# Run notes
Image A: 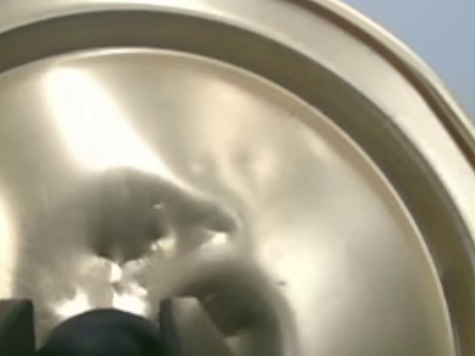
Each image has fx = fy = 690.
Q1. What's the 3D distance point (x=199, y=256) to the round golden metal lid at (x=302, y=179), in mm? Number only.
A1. 28

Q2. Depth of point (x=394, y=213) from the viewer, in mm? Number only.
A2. 153

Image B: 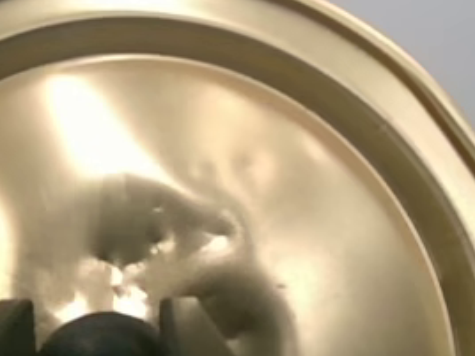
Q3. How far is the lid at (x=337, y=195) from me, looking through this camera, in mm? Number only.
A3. 152

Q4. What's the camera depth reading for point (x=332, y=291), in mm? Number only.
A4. 150

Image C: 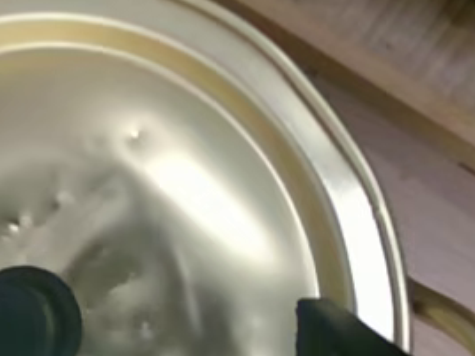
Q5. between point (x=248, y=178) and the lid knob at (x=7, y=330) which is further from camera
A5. point (x=248, y=178)

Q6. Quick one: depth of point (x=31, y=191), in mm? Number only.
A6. 162

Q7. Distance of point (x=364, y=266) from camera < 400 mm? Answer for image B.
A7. yes

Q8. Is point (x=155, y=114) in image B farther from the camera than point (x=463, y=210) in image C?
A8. no

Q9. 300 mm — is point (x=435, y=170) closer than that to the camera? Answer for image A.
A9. yes

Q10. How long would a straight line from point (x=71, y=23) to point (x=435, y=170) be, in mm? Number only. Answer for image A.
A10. 84

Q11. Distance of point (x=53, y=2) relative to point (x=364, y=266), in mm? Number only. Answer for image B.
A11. 87

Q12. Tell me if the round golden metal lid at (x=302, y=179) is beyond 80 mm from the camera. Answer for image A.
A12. yes

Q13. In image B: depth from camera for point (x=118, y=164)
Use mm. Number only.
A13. 150

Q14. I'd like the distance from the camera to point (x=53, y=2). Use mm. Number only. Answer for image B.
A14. 144

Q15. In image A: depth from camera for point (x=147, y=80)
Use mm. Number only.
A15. 153

